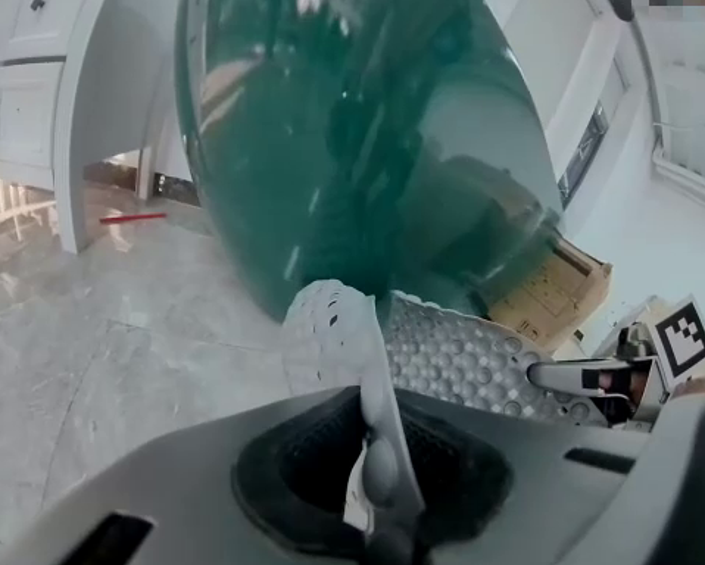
Question: If you stretched a string from the point at [171, 324] straight to the point at [549, 365], how long would it be?
Answer: 61.0 cm

Question: If you stretched a string from the point at [264, 324] straight to the point at [542, 308], how long would it be?
Answer: 98.2 cm

Question: If you stretched a string from the point at [493, 312] straight to the point at [571, 267], how long would it be?
Answer: 38.7 cm

Question: closest to cam between the point at [571, 267] and the point at [493, 312]?
Answer: The point at [571, 267]

Question: Estimate the distance between the camera and the point at [542, 308].
Answer: 71.7 cm

Question: The point at [264, 324] or the point at [549, 365], which one's closer?
Answer: The point at [549, 365]

